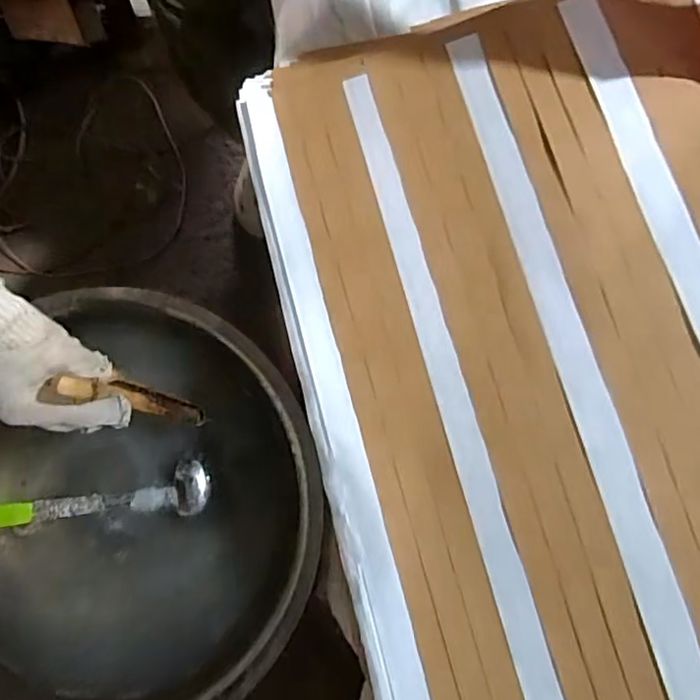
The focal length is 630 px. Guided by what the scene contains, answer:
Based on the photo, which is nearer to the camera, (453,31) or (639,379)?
(639,379)

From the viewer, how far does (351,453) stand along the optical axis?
0.462 m

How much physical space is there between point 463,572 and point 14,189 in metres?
0.982

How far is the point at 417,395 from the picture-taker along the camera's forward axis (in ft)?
1.525

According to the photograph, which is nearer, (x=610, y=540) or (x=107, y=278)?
(x=610, y=540)

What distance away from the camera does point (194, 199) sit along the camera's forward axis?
1.112 m

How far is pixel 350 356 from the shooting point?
1.538 ft

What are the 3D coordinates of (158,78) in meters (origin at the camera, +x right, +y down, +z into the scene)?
(-0.346, -0.493, 1.067)

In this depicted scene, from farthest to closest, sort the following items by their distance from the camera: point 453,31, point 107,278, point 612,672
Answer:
1. point 107,278
2. point 453,31
3. point 612,672

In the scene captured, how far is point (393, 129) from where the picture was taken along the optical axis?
483mm

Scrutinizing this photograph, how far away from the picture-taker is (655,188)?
448 millimetres

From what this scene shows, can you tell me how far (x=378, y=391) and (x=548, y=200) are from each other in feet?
0.606

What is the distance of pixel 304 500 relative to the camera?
54.7 centimetres

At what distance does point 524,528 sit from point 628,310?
0.162m

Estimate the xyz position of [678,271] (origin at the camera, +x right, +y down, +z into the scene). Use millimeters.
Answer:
(216, -54, 438)

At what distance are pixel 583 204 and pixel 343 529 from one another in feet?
0.936

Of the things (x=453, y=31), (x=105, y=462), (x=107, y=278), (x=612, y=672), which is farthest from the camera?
(x=107, y=278)

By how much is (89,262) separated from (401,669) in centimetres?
89.7

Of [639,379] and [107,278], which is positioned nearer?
[639,379]

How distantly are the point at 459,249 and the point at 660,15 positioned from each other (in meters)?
0.218

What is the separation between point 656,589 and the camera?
428 millimetres

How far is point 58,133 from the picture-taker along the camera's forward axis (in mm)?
1058

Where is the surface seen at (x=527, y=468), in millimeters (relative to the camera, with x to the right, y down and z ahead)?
(117, 78, 448)
